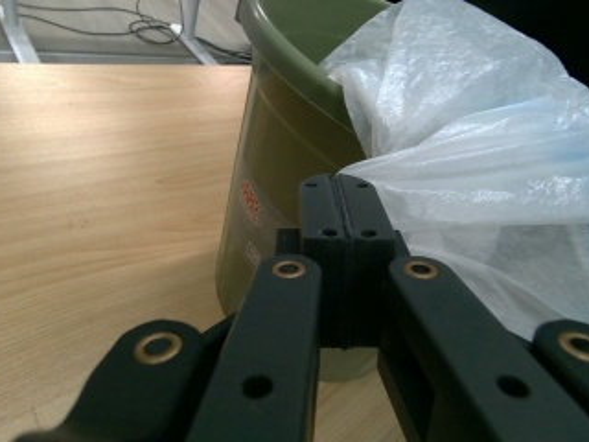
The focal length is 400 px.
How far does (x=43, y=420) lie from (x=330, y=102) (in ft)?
0.71

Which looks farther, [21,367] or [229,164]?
[229,164]

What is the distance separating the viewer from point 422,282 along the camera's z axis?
73mm

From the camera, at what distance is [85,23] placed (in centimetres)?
183.0

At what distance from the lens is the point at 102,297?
27.0cm

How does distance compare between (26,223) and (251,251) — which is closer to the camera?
(251,251)

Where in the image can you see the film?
(488, 157)

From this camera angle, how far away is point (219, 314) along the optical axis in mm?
289

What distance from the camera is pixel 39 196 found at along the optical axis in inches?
12.27

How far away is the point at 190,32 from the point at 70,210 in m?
1.96

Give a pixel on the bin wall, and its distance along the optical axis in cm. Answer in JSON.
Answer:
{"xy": [282, 139], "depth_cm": 17.6}

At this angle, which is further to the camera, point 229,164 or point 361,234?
point 229,164

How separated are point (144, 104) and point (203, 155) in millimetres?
101

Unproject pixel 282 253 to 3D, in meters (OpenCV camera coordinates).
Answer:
(-0.003, 0.008, 0.095)

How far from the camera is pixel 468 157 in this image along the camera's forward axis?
0.401 ft

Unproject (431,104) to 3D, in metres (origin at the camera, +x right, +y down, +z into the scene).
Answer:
(0.047, -0.040, 0.134)

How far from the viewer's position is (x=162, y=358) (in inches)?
2.32

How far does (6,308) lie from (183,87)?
336mm

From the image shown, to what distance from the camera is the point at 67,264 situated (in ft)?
0.92
